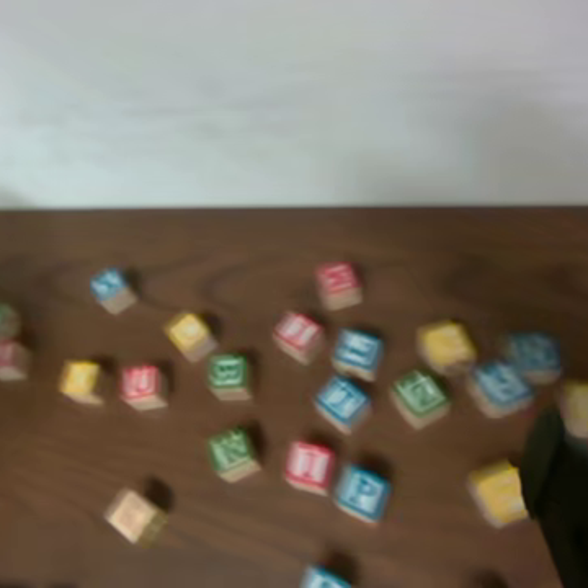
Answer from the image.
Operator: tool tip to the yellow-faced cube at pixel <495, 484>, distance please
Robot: 0.346 meters
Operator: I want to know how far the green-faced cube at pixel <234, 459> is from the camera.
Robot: 0.428 meters
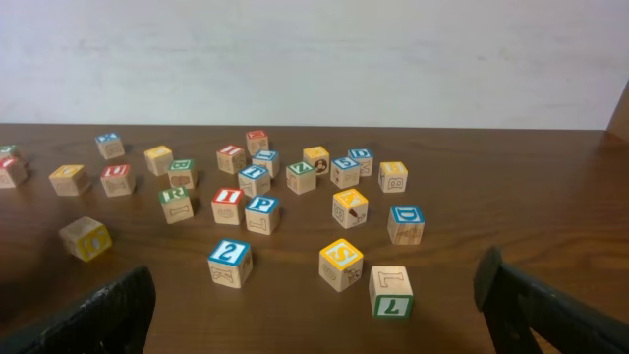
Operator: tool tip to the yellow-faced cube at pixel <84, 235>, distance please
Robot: 0.309 meters
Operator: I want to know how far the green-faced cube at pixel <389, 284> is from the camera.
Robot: 0.259 meters
